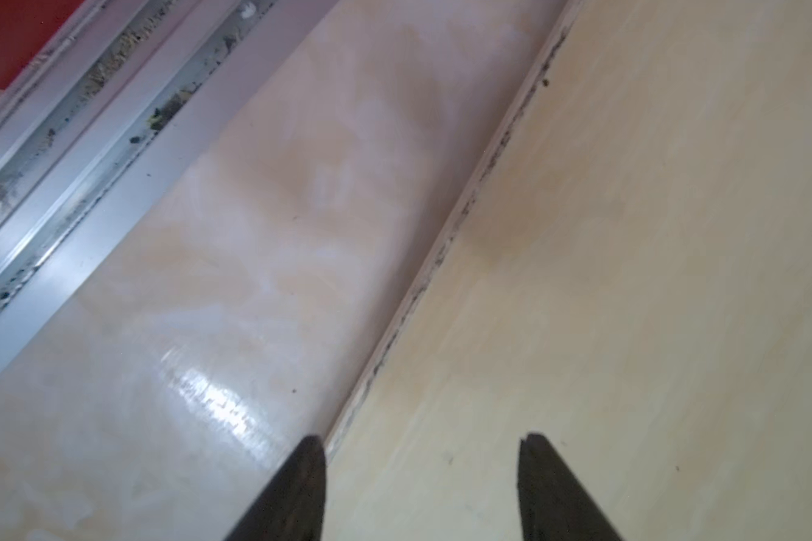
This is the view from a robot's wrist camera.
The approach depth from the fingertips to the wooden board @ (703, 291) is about 6 centimeters.
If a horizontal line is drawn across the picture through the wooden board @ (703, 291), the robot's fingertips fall below it.
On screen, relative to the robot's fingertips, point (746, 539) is lower.
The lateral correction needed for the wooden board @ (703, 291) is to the right.
